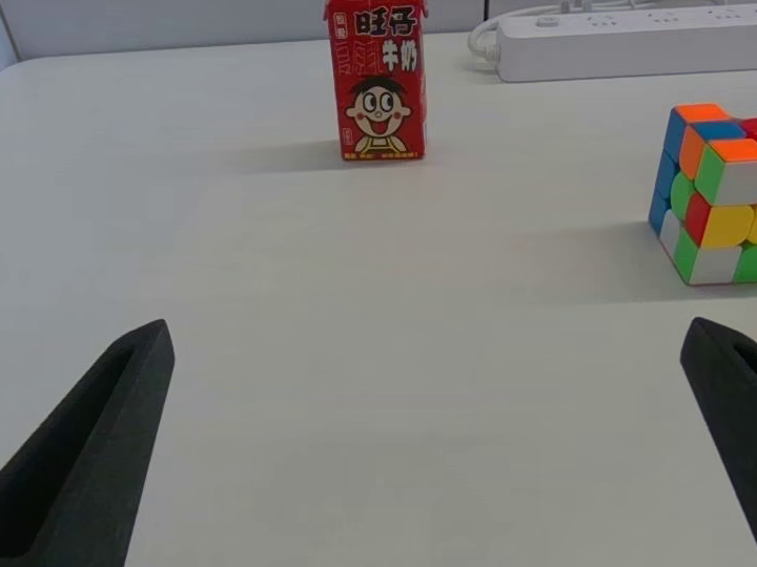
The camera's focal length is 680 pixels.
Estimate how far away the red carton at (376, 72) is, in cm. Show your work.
Physical size ≈ 4.9 cm
Opposite edges: (332, 72), (424, 72)
Size in pixels = 424 − 332 = 92 px
Depth = focal length × physical size ÷ size in pixels = 680 × 4.9 ÷ 92 = 36.2 cm
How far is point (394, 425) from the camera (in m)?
0.23
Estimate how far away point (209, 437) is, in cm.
23.6
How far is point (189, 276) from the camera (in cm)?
31.3
